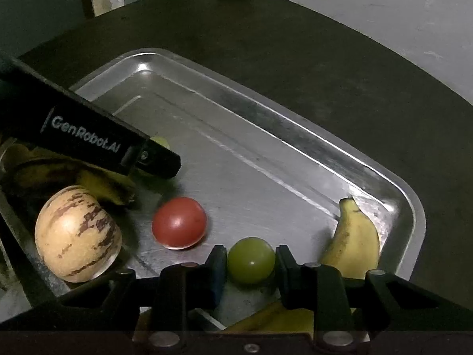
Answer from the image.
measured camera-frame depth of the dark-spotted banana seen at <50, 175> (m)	0.160
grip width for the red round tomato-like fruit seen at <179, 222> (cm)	3.2
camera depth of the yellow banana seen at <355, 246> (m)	0.148
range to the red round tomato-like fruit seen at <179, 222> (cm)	16.0
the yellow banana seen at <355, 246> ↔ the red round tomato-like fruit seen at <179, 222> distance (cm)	9.6
